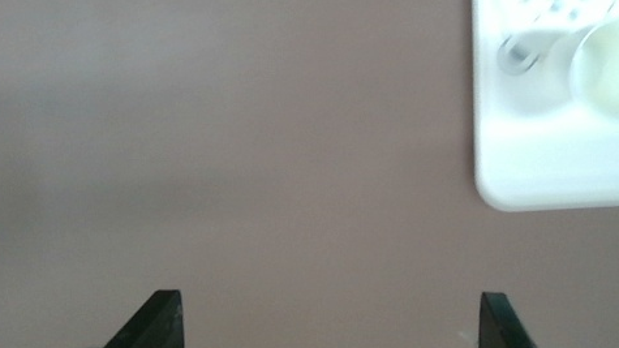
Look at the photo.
### Report the horizontal and vertical correction that brings the gripper in line with the cup near (617, 67). I need it in centimeters.
22.7 centimetres to the right; 9.1 centimetres up

### How much more must the gripper move forward for its fingers to be level with the cup near (617, 67) in centimeters?
27.5 centimetres

